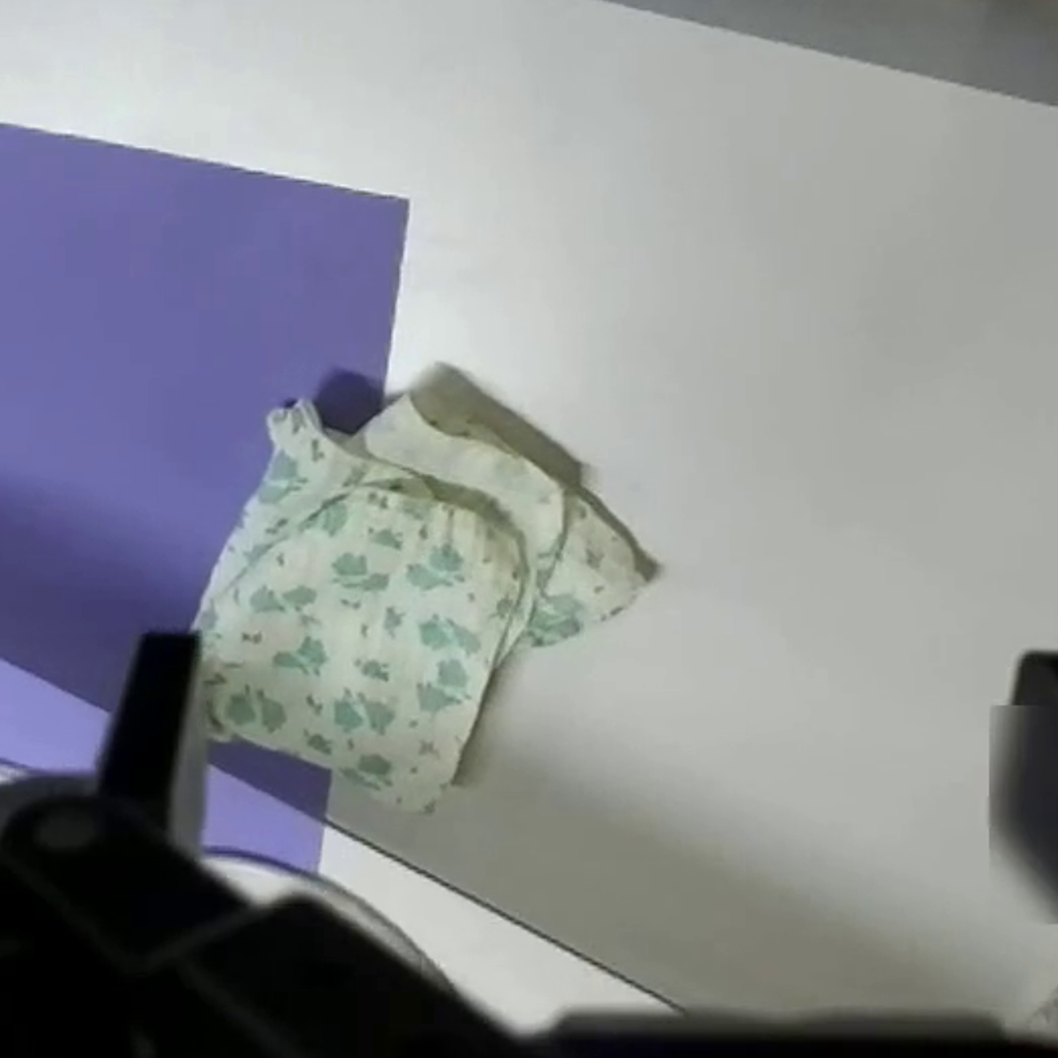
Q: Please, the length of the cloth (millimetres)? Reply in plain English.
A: The length of the cloth is about 193 mm.
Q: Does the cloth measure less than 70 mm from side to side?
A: no
